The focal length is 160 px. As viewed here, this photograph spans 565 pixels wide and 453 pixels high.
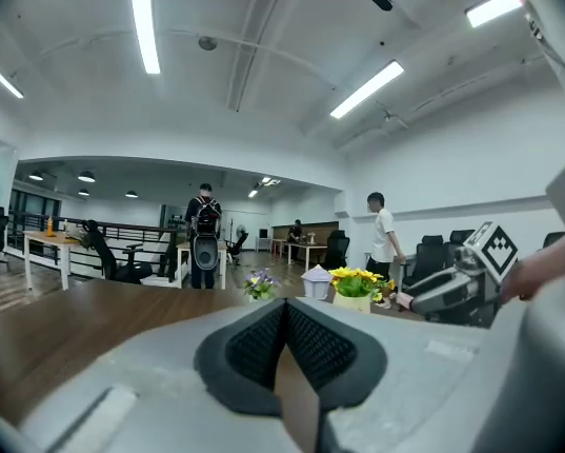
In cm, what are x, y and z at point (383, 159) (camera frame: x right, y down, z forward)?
(198.0, -128.2, 263.1)

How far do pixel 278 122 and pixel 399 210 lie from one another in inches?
113.41

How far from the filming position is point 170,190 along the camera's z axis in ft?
14.985

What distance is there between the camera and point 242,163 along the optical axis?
263.1cm

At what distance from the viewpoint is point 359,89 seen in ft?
4.611

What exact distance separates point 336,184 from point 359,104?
169.2 centimetres

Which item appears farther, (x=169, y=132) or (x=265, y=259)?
(x=265, y=259)

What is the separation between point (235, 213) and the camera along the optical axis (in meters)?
5.187

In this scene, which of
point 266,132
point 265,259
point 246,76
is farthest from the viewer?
point 265,259

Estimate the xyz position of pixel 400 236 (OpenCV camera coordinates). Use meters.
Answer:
(2.133, 0.204, 2.497)

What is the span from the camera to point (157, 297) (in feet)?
1.651

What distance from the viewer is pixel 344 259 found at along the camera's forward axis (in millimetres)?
2936

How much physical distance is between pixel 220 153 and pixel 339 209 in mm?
2809

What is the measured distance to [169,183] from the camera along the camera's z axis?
178.82 inches

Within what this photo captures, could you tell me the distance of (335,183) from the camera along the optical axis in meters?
3.352

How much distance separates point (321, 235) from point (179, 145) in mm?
4080

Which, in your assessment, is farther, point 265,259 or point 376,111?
point 265,259

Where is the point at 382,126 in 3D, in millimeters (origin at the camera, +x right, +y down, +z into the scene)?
(1790, -1744, 2235)

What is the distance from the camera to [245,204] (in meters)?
5.309

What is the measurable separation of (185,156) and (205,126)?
66.3 centimetres

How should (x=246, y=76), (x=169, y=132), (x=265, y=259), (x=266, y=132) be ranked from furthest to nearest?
(x=265, y=259)
(x=266, y=132)
(x=169, y=132)
(x=246, y=76)

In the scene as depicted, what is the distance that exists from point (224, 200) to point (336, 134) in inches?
153.09
